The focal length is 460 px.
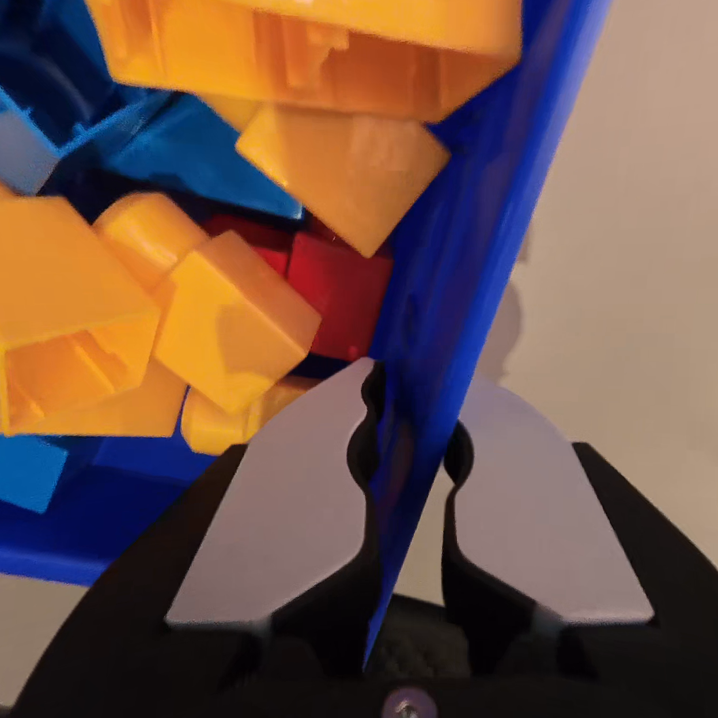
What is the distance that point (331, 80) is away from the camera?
108 mm

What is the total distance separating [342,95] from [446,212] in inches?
1.39

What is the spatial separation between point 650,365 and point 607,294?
0.135ft

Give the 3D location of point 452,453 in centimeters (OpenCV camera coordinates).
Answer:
(2.3, 2.2, 10.3)

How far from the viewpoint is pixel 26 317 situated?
11.1cm

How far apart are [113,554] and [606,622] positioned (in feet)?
0.636

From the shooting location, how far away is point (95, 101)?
14.7 centimetres

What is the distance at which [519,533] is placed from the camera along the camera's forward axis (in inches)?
2.79

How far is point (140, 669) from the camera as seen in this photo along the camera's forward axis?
0.195 feet

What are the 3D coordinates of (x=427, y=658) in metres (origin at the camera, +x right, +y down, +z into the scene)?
(0.043, 0.176, 0.254)

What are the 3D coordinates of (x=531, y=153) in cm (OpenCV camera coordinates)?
(3.1, -3.5, 8.0)

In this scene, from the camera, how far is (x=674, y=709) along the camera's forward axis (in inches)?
1.83

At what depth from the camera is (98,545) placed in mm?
197

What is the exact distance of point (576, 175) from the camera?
0.536 feet

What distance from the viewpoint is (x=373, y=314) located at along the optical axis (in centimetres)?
16.6
